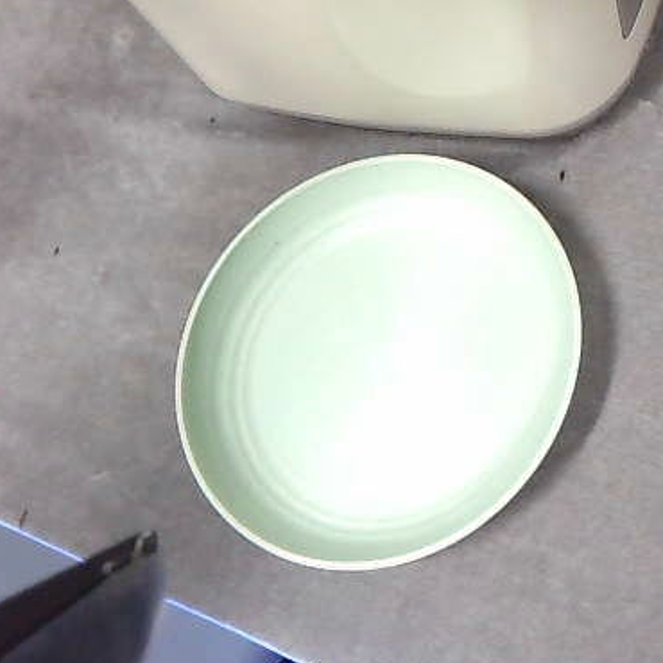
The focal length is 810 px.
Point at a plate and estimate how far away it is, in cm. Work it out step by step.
Location: (380, 355)
Edges: (256, 546), (501, 179)
Span in the image = sqrt((501 - 256)**2 + (546 - 179)**2) = 441 px
Actual span ~ 19.8 cm
Distance = focal length * actual span / span in the image = 810 * 19.8 / 441 = 36.4 cm
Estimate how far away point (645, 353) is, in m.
0.35
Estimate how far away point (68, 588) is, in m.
0.10
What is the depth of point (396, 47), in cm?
33.9
